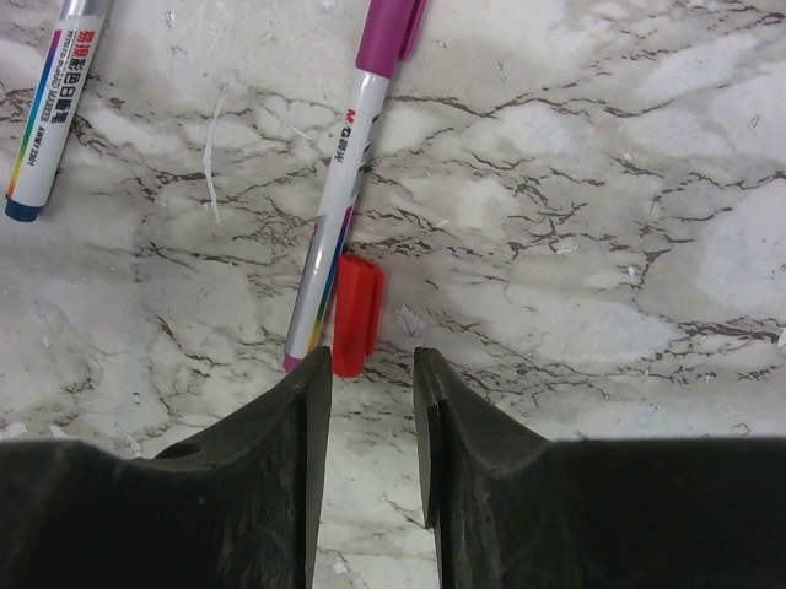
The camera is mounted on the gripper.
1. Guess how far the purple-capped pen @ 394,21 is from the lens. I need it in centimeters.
It's about 12.6 centimeters away.
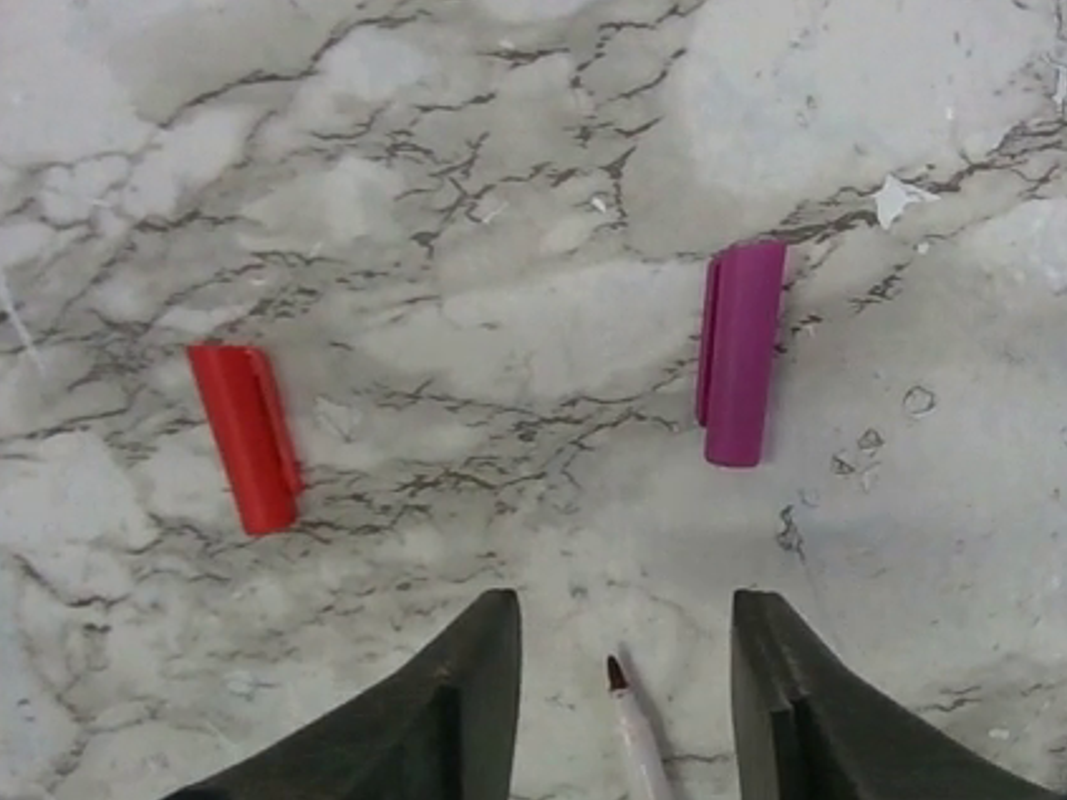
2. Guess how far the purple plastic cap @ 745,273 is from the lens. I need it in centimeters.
It's about 18.0 centimeters away.
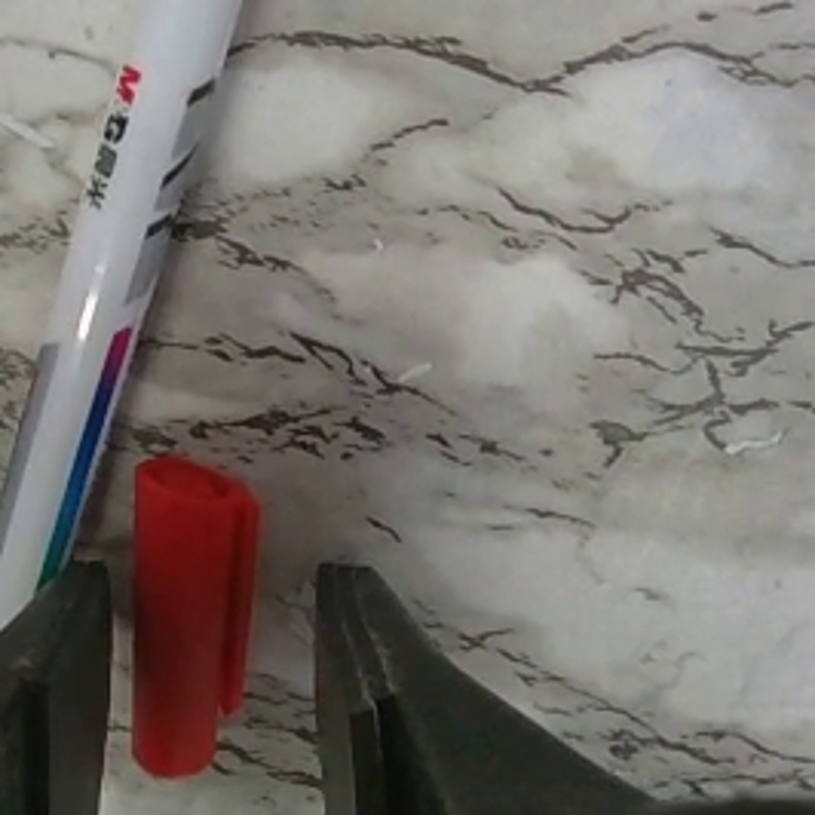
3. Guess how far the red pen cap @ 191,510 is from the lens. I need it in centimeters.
It's about 14.0 centimeters away.
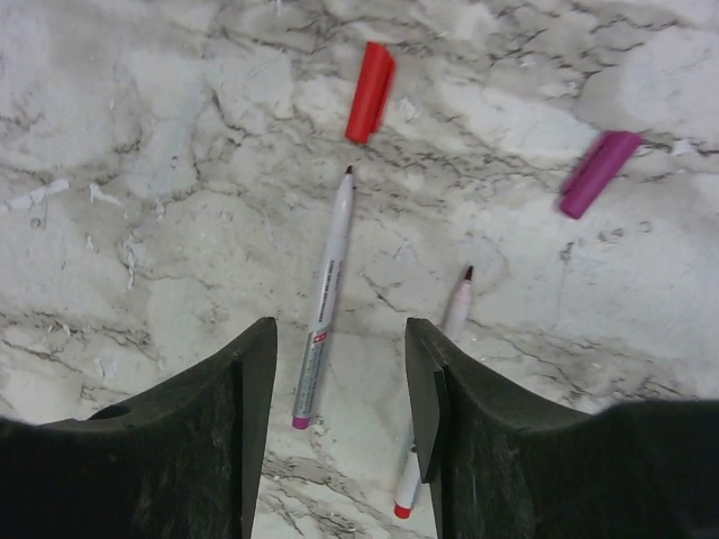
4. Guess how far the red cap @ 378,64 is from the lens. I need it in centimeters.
It's about 18.9 centimeters away.
